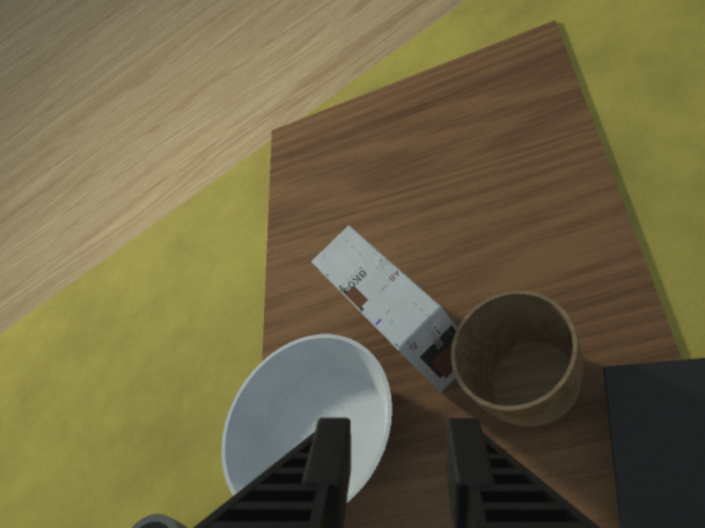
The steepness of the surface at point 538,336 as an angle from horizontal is 73 degrees.
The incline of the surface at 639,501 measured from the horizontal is 0 degrees.
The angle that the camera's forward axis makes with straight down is 42 degrees.
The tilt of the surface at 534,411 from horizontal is 89 degrees.
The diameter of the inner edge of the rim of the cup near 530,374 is 61 mm.
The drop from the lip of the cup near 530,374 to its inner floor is 49 mm.
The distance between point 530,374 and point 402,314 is 85 mm.
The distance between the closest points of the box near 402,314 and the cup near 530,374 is 7 mm.
